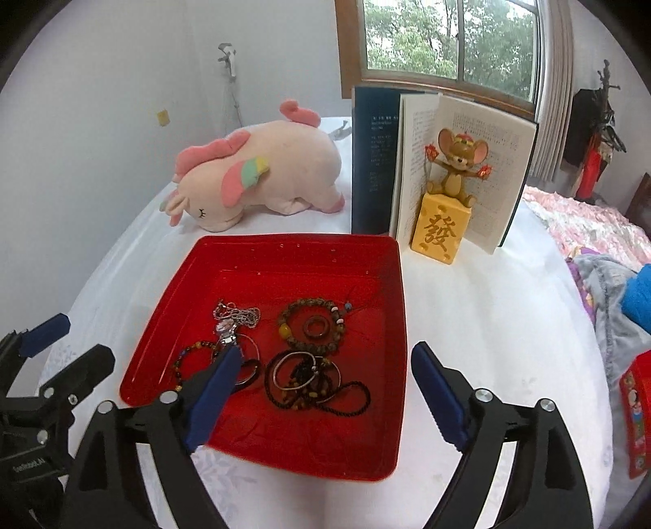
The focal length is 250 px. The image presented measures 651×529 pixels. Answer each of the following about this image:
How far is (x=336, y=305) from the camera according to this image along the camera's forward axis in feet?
0.913

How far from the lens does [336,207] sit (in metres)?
0.405

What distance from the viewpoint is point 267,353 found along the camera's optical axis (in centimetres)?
25.5

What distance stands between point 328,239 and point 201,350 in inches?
7.78

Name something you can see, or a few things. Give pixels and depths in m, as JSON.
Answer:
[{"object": "bed", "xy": [488, 326], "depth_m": 0.244}]

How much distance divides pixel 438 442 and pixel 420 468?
0.096 ft

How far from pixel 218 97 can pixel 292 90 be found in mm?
526

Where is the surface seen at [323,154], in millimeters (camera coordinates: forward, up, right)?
(340, 184, -2)

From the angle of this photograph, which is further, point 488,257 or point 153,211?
point 153,211

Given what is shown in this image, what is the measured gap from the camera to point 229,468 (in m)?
0.172

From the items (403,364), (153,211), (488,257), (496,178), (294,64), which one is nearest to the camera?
(403,364)

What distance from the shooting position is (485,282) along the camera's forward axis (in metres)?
0.287

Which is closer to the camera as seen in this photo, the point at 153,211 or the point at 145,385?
the point at 145,385

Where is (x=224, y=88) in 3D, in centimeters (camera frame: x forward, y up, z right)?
(123.8, 128.3, -67.9)

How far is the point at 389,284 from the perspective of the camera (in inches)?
10.15

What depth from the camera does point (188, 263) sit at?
27.8 centimetres

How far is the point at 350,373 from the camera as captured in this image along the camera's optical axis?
0.231m

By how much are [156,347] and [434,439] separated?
296mm
